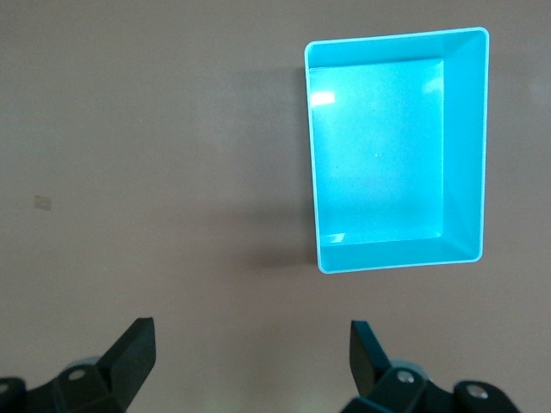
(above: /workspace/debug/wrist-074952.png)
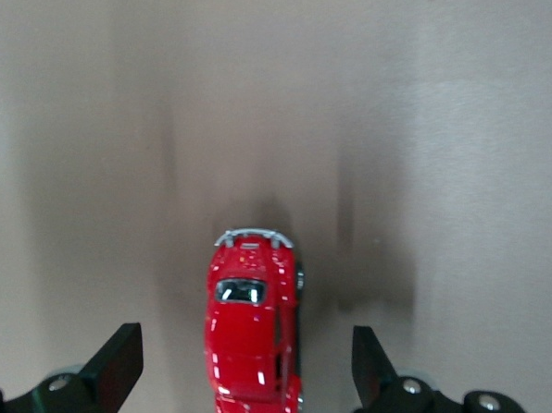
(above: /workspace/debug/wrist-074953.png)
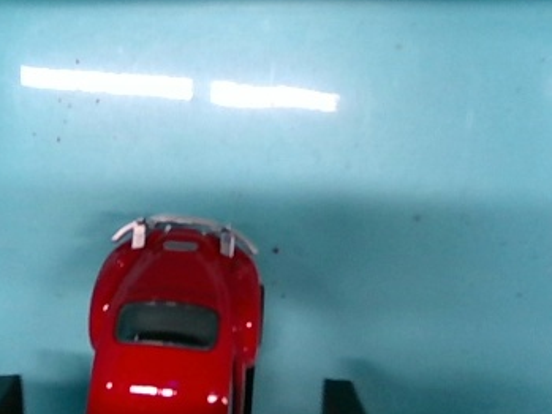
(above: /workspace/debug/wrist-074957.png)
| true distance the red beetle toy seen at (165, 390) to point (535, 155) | 4.6 inches |
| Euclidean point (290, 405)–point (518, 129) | 3.9 inches |
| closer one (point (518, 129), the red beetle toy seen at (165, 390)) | The red beetle toy seen at (165, 390) |
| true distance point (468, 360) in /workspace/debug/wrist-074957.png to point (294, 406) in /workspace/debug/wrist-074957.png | 2.0 inches |
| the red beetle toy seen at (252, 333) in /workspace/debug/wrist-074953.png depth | 6.0 inches |
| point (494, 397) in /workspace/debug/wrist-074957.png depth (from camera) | 7.1 inches |
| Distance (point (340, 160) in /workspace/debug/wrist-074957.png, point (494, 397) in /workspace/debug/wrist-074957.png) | 3.1 inches |
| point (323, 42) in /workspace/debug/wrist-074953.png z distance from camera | 6.4 inches |
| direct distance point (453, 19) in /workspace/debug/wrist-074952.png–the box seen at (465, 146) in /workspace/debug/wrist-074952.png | 8.0 inches |
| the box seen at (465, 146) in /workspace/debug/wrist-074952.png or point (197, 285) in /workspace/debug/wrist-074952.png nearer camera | The box seen at (465, 146) in /workspace/debug/wrist-074952.png |
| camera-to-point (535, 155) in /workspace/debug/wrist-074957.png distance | 6.9 inches |
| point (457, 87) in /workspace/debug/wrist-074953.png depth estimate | 6.0 inches |
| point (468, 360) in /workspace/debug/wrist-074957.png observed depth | 7.1 inches |
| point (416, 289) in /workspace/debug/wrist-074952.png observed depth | 23.3 inches |
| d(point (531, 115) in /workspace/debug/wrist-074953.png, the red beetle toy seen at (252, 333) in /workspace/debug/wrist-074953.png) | 5.8 inches |
